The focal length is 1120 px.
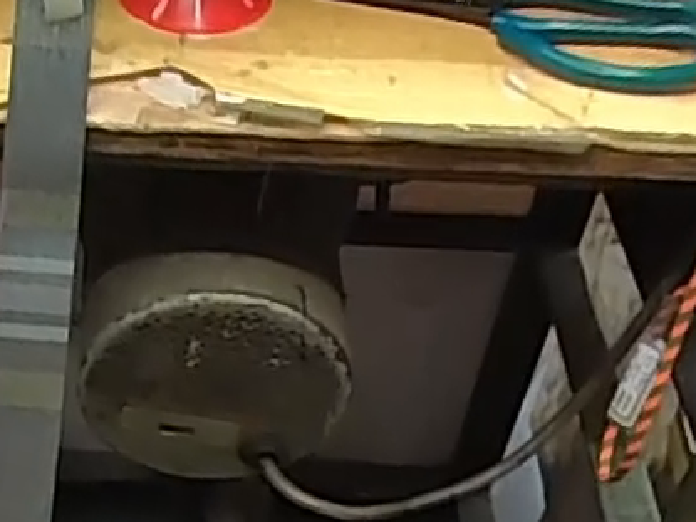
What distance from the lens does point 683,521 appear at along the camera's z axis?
0.717 meters

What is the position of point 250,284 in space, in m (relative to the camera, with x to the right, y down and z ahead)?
(-0.047, 0.011, 0.533)

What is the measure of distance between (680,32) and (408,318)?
0.623 metres

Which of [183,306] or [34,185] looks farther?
[183,306]

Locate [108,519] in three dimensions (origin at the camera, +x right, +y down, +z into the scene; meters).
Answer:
(-0.274, 0.295, 1.245)

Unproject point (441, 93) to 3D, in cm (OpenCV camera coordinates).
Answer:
(3.7, -6.8, 47.5)

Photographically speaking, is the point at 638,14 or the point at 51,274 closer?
the point at 51,274

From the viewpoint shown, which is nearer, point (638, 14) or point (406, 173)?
point (406, 173)

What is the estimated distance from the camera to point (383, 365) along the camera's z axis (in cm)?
115.3

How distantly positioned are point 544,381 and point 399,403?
0.181 meters

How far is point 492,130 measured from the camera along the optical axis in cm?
45.5

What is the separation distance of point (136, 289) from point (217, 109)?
0.130m

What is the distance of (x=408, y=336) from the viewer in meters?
1.126

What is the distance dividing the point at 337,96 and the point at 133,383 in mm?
186

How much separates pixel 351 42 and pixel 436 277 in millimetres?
584

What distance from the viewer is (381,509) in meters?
0.594

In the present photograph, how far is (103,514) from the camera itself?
1.245 meters

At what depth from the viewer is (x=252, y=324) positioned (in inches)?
21.14

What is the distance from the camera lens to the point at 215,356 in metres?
0.548

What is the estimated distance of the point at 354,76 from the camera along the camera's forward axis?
0.486 meters

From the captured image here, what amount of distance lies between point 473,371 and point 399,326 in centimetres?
11.2
